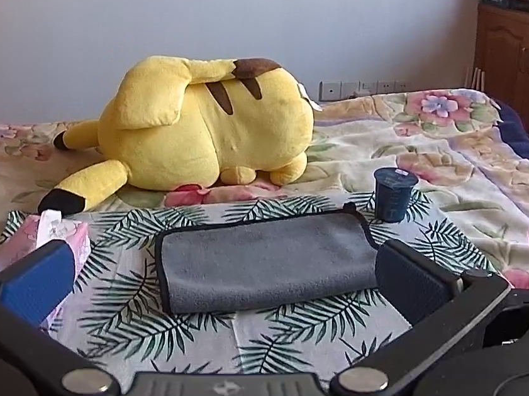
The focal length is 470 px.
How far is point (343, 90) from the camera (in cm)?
189.4
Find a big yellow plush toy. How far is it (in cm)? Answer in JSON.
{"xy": [180, 121], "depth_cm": 77.3}
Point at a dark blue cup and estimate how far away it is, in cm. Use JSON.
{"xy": [393, 183], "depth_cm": 64.5}
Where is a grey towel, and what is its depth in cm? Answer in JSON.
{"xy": [246, 266], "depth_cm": 55.9}
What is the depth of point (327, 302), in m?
0.508
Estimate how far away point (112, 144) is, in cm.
76.8
